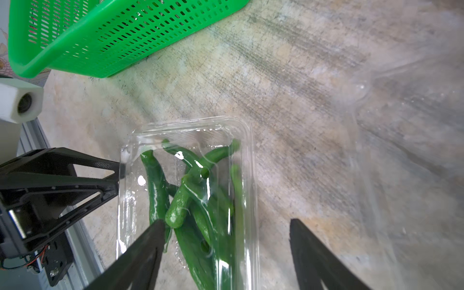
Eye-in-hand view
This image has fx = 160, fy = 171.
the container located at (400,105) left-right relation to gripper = right
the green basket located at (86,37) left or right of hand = left
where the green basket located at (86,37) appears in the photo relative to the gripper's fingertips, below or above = above
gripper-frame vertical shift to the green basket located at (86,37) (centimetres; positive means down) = -10.1
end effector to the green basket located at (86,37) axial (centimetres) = 13.9
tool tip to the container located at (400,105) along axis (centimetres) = 7.0
